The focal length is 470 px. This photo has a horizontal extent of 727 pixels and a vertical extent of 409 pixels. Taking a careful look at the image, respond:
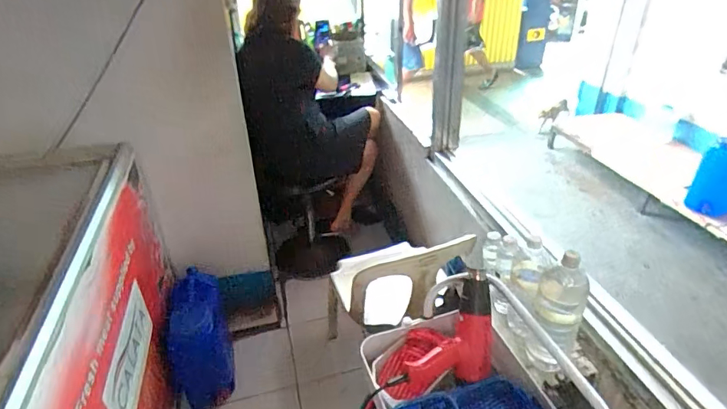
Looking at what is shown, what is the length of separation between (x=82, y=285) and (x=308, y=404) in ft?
3.18

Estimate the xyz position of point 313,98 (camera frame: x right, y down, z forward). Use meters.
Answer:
(-0.232, -0.491, 2.171)

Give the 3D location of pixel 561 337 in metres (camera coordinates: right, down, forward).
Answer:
(0.381, 0.255, 0.902)

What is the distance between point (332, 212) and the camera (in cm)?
251.4

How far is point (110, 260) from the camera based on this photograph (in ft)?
3.94

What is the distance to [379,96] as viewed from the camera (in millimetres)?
2225

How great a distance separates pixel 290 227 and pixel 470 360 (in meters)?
1.84

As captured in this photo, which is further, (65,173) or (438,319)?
(65,173)

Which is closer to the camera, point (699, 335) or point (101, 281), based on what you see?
point (101, 281)

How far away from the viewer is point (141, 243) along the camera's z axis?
1.60m

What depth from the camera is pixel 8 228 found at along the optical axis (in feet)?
3.61

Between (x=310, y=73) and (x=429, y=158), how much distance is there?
70.1cm

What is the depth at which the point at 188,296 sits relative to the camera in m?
1.86

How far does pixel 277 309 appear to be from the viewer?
201.6 cm

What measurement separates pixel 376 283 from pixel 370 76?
4.506 feet

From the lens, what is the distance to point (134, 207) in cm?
148.8

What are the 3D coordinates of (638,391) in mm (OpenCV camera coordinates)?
(542, 370, 926)

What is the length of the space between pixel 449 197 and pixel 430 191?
88 millimetres

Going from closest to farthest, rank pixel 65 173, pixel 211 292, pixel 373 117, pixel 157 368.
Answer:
pixel 65 173 → pixel 157 368 → pixel 211 292 → pixel 373 117

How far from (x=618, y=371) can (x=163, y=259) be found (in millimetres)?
1522

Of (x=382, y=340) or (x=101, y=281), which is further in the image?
(x=101, y=281)

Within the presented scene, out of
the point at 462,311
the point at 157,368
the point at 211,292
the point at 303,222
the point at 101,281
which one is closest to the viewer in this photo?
the point at 462,311

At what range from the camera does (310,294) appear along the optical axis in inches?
80.48
